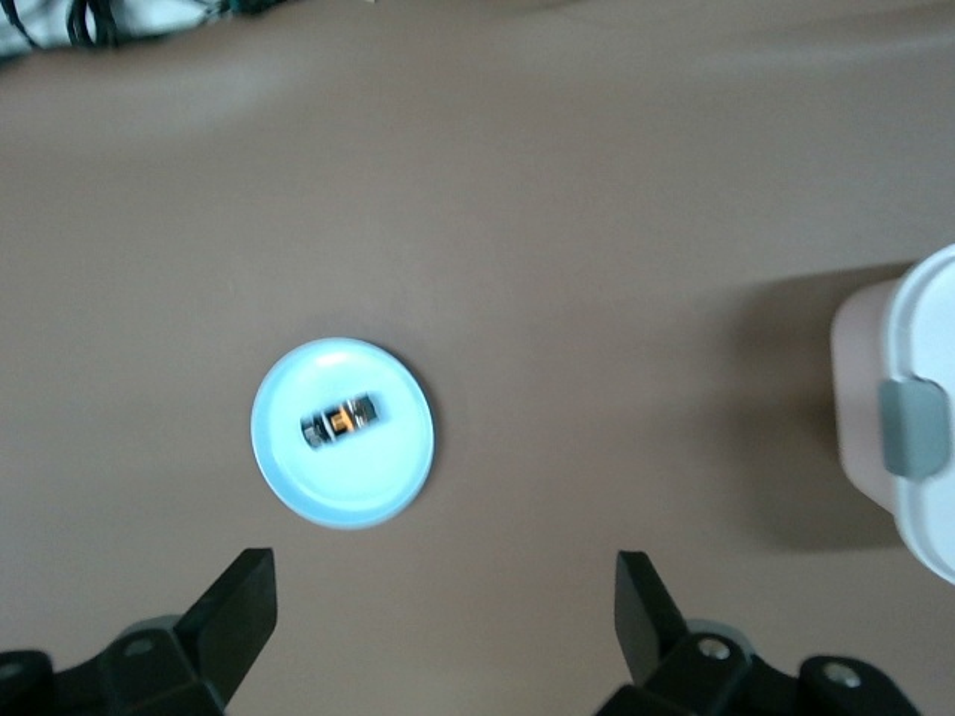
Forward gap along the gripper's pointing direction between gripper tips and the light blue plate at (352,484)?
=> 41 centimetres
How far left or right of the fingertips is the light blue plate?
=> left: 12 centimetres
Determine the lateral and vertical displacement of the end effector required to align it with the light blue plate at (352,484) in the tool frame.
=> left: 12 centimetres, then down: 9 centimetres
